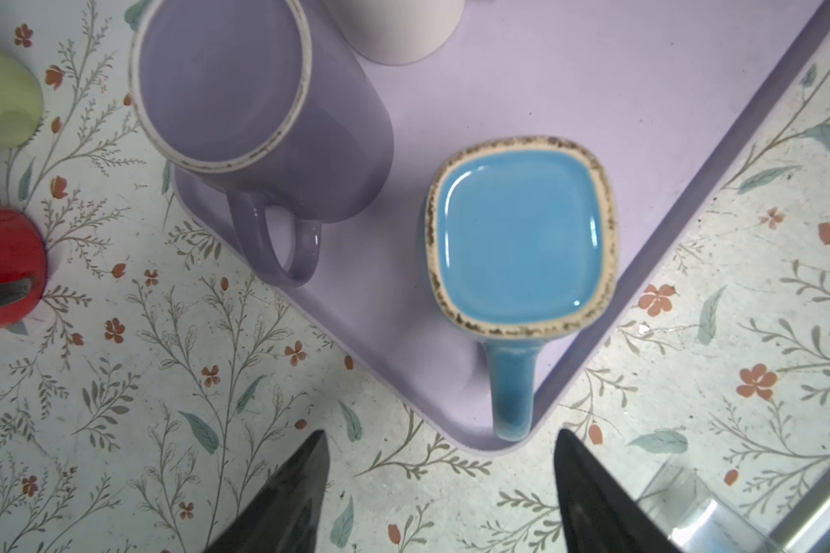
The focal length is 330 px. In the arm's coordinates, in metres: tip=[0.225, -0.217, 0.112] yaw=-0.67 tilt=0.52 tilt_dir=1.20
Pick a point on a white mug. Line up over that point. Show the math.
White mug: at (395, 8)
Going straight down, the gripper lands at: (465, 360)
Error right in the picture ≈ -0.029 m
Error up in the picture ≈ 0.169 m
Picture right, in the arm's axes = (cos(yaw), sin(yaw)) = (cos(-0.67), sin(-0.67)) = (0.784, -0.621)
Picture up, in the arm's axes = (-sin(yaw), cos(yaw)) = (0.621, 0.784)
Move = error right · picture right + error up · picture up = -0.029 · (0.784, -0.621) + 0.169 · (0.621, 0.784) = (0.082, 0.151) m
Goal = tip + move = (0.225, -0.217) + (0.082, 0.151) = (0.307, -0.066) m
Length of the move = √(0.082² + 0.151²) = 0.172 m
Lined up to begin with (within 0.02 m)? 0.172 ≥ 0.02, so no
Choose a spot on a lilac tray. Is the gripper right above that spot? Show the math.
Lilac tray: at (627, 61)
Going straight down, the gripper lands at: (465, 360)
Error right in the picture ≈ 0.090 m
Error up in the picture ≈ 0.157 m
Picture right, in the arm's axes = (cos(yaw), sin(yaw)) = (cos(-0.67), sin(-0.67)) = (0.784, -0.621)
Picture up, in the arm's axes = (-sin(yaw), cos(yaw)) = (0.621, 0.784)
Move = error right · picture right + error up · picture up = 0.090 · (0.784, -0.621) + 0.157 · (0.621, 0.784) = (0.168, 0.067) m
Goal = tip + move = (0.225, -0.217) + (0.168, 0.067) = (0.393, -0.150) m
Length of the move = √(0.168² + 0.067²) = 0.181 m
Lined up (within 0.02 m)? 0.181 ≥ 0.02, so no
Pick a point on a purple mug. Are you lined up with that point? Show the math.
Purple mug: at (261, 110)
Going straight down, the gripper lands at: (465, 360)
Error right in the picture ≈ -0.066 m
Error up in the picture ≈ 0.103 m
Picture right, in the arm's axes = (cos(yaw), sin(yaw)) = (cos(-0.67), sin(-0.67)) = (0.784, -0.621)
Picture up, in the arm's axes = (-sin(yaw), cos(yaw)) = (0.621, 0.784)
Move = error right · picture right + error up · picture up = -0.066 · (0.784, -0.621) + 0.103 · (0.621, 0.784) = (0.012, 0.122) m
Goal = tip + move = (0.225, -0.217) + (0.012, 0.122) = (0.237, -0.095) m
Length of the move = √(0.012² + 0.122²) = 0.123 m
Lined up (within 0.02 m)? 0.123 ≥ 0.02, so no
